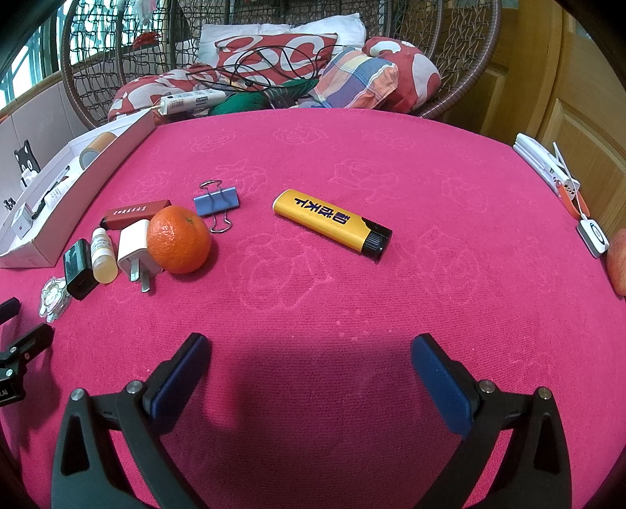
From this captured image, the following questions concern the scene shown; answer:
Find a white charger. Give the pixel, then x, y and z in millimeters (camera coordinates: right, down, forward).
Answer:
[135,249], at (-103, -9, 115)

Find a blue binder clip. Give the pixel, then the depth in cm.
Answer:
(216, 202), 16.1 cm

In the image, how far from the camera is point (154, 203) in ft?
0.524

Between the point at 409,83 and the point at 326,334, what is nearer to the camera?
the point at 326,334

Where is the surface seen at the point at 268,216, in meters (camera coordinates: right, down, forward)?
(-0.030, -0.034, 0.166)

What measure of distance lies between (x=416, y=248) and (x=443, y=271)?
2.4cm

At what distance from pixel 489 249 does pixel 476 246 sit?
13 mm

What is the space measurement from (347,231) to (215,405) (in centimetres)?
11.8

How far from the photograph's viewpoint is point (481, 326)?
0.375 feet

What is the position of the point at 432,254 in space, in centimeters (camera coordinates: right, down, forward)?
(8.2, -0.7, 14.6)

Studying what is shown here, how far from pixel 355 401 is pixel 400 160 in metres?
0.221

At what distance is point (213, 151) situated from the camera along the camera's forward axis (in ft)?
0.755

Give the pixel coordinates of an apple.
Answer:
(618, 262)

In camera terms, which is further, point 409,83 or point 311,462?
point 409,83

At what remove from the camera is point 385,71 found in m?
0.259

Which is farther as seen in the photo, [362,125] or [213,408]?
[362,125]

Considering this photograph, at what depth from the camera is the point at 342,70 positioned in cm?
36.4

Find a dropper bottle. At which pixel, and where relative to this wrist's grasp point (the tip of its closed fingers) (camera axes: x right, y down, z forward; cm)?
[104, 257], offset (-14.5, -4.2, -0.6)

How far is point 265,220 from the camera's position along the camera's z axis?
0.164 meters

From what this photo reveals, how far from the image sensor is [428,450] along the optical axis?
7.8 centimetres

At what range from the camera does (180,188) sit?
19.2 centimetres
